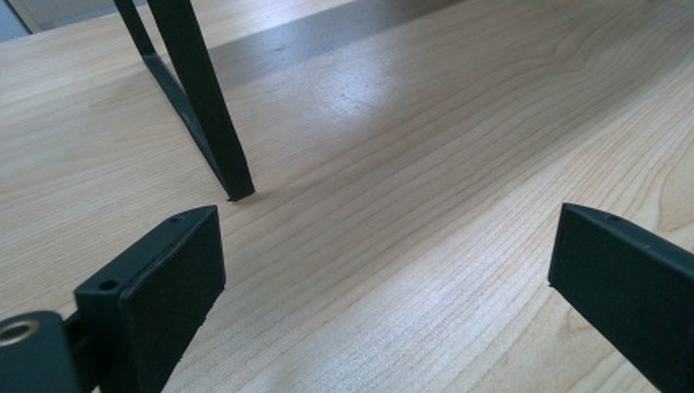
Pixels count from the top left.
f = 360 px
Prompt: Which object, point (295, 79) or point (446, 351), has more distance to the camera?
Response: point (295, 79)

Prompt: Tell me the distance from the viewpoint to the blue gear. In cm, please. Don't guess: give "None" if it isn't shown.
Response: None

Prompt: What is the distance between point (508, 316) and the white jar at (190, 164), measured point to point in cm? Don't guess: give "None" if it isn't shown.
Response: None

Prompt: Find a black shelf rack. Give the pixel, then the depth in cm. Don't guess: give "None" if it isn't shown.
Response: (200, 105), 11.3 centimeters

